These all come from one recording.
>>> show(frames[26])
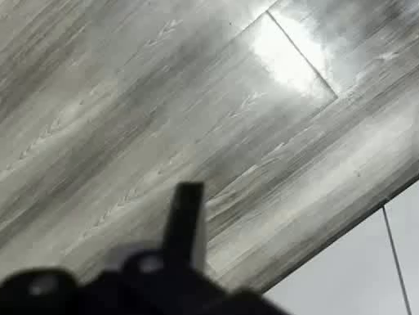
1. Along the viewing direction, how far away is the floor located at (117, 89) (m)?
Approximately 1.21 meters
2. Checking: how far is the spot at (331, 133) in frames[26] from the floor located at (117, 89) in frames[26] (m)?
Approximately 0.43 meters
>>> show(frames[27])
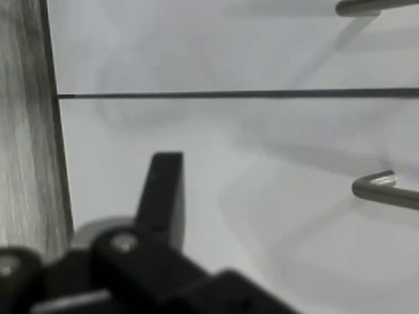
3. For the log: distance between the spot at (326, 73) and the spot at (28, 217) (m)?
Approximately 0.55 meters
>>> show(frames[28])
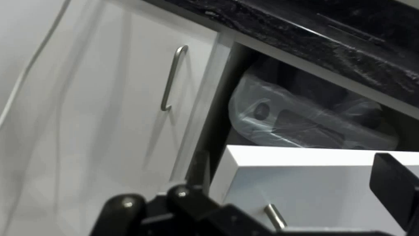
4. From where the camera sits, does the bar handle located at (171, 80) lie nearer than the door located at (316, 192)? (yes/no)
No
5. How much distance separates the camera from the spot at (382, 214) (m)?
Approximately 0.23 meters
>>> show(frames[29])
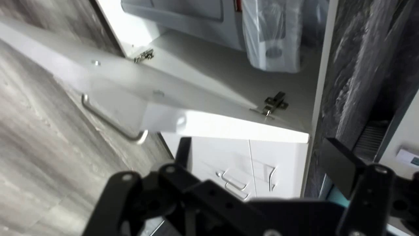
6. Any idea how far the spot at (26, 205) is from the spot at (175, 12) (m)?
Approximately 0.81 meters
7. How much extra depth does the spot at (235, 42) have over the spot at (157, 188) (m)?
Approximately 0.33 meters
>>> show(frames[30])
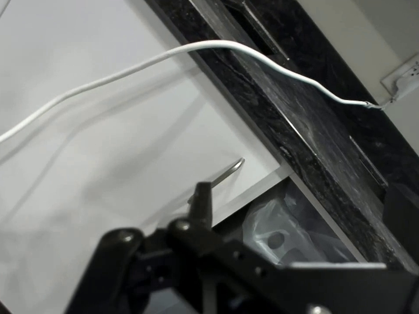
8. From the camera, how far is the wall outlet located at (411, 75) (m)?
Approximately 0.87 meters
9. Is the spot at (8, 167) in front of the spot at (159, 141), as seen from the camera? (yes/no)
No
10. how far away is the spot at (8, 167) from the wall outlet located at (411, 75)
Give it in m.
Approximately 1.01 meters
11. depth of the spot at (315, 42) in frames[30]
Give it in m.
Approximately 0.93 meters
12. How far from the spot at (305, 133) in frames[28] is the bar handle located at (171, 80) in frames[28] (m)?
Approximately 0.23 meters
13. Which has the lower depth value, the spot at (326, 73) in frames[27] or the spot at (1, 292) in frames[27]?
The spot at (1, 292) in frames[27]
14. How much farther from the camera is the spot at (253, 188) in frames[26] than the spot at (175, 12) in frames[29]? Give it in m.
0.69 meters
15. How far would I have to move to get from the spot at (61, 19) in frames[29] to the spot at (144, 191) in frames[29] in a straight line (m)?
Approximately 0.76 meters
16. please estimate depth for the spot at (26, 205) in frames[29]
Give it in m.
Approximately 0.81 meters
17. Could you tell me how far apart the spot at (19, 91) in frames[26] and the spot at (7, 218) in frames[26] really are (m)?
Approximately 0.28 meters
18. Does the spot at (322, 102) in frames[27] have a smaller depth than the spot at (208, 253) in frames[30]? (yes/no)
No
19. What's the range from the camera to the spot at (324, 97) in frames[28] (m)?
Approximately 0.48 meters
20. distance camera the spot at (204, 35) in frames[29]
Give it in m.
Approximately 0.48 meters
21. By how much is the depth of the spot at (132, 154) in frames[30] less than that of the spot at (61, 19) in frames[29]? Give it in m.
0.16 meters
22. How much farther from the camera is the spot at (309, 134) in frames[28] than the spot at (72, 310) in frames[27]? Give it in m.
0.38 meters
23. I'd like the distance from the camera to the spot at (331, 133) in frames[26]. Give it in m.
Approximately 1.15 meters
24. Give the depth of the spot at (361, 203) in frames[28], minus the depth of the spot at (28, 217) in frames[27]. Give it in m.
-0.59 meters
